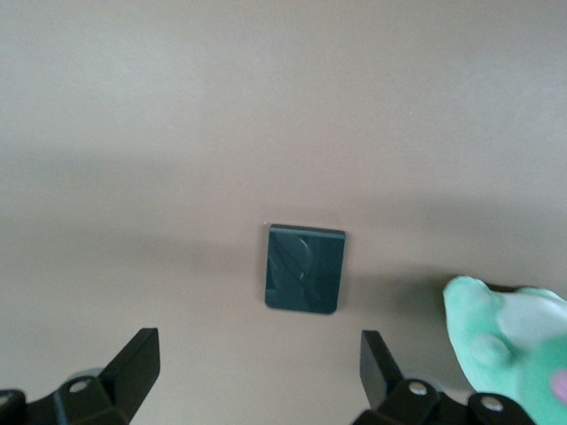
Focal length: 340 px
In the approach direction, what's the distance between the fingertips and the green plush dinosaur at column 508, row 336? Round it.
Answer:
Approx. 0.07m.
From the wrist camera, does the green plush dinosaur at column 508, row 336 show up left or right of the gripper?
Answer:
Right, I think.
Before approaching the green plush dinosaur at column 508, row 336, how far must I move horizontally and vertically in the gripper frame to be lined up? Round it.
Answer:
Shift 0.17m right and 0.04m down.
